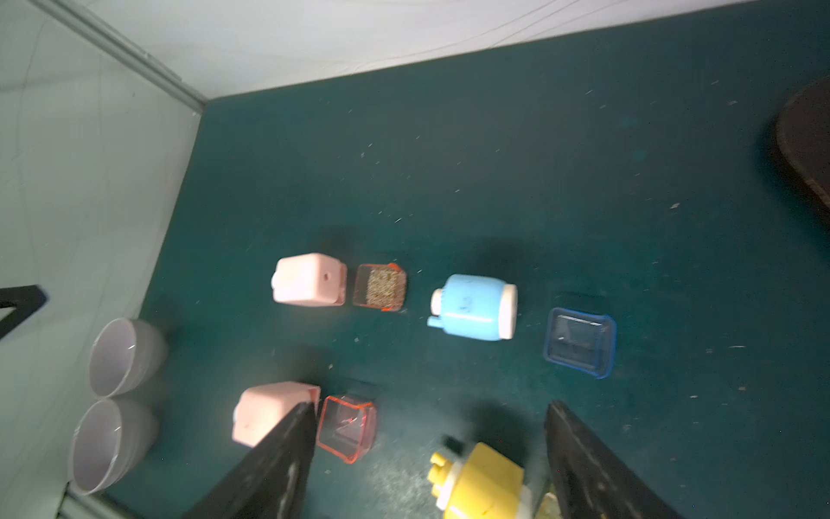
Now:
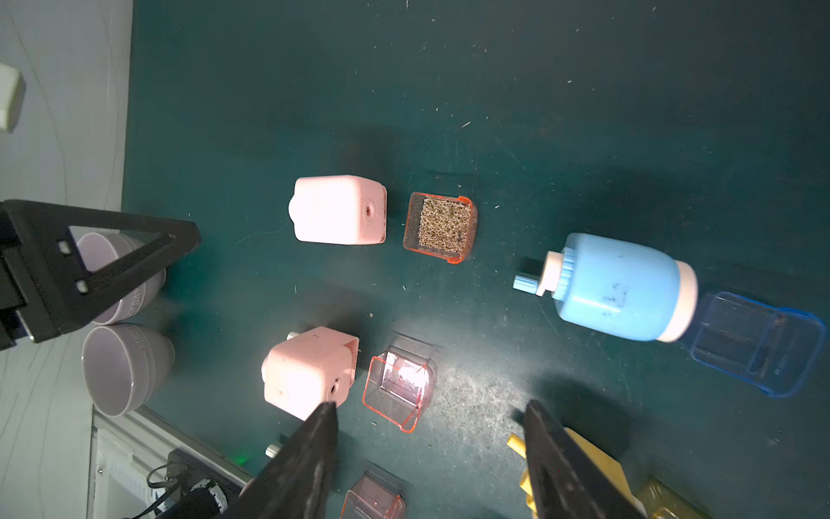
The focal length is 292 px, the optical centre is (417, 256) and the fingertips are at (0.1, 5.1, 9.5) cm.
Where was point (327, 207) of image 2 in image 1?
[296, 276]
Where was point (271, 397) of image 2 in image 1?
[238, 433]
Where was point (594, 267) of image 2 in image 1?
[453, 290]
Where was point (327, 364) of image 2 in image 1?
[287, 398]
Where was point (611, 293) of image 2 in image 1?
[463, 304]
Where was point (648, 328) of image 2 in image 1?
[488, 326]
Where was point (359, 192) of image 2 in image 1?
[319, 263]
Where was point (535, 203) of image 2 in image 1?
[443, 266]
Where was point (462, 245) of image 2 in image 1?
[396, 300]
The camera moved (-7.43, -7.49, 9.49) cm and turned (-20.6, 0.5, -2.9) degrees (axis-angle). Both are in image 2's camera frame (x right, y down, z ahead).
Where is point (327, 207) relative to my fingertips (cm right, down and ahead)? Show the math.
In image 1: (296, 276)
Lens distortion: small, but non-square pixels can throw off triangulation
Estimated depth ≈ 25.1 cm
Right of the camera ≈ -7.7 cm
Down from the camera ≈ -3.9 cm
From the fingertips = (right, down, depth) − fingertips = (-7.7, -3.9, 25.1) − (0.1, 5.1, 9.5) = (-7.8, -9.0, 15.6) cm
Between the fingers? no
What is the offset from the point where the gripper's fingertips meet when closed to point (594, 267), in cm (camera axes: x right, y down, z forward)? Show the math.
In image 1: (453, 290)
Lens distortion: small
Corrected for the turn = (453, 290) rotated by (20.6, -0.5, 2.9) degrees = (452, 185)
Shift in x = 452 − 594 = -142 px
Pixels from centre = 452 − 417 = 35 px
Depth = (focal length × move right − pixels from centre × move ahead) ÷ shift = (292 × (-7.43) − 35 × 9.49) ÷ (-142) = (-2169.56 − 332.15) ÷ (-142) = -2501.71 ÷ (-142) = 17.6 cm
Right of the camera = (x − centre x) × depth ÷ focal length = (594 − 417) × 17.6 ÷ 292 = 10.7 cm
Down from the camera = (y − centre y) × depth ÷ focal length = (267 − 256) × 17.6 ÷ 292 = 0.7 cm
From the fingertips = (right, down, depth) − fingertips = (10.7, 0.7, 17.6) − (0.1, 5.1, 9.5) = (10.6, -4.4, 8.1) cm
Between the fingers? no
